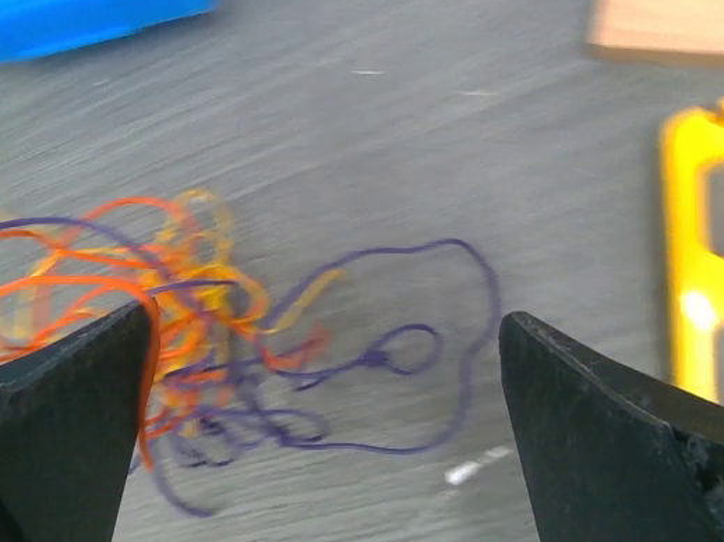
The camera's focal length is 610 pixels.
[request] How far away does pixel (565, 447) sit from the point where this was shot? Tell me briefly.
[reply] Approximately 110 mm.
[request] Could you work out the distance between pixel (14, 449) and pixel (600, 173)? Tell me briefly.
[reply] Somewhere around 210 mm.
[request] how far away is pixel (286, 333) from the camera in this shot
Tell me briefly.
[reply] Its depth is about 256 mm.
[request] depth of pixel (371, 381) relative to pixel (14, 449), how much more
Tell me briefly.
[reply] About 159 mm further away.
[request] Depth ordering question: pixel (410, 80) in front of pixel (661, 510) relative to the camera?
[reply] No
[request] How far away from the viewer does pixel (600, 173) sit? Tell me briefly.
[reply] I'd estimate 229 mm.
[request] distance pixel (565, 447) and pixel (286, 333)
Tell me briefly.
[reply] About 161 mm.
